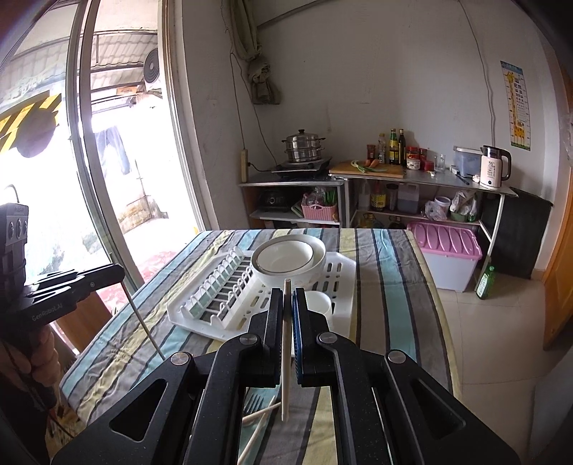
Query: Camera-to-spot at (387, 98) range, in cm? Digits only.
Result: 120.1
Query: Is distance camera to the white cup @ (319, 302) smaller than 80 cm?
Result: yes
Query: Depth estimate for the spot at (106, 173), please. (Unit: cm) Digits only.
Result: 187.6
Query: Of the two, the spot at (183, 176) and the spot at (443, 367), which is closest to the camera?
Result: spot at (443, 367)
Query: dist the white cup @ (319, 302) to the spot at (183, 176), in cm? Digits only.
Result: 126.9
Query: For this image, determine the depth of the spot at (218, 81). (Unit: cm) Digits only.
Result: 114.6
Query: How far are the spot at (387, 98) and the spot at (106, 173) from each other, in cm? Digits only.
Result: 292.2
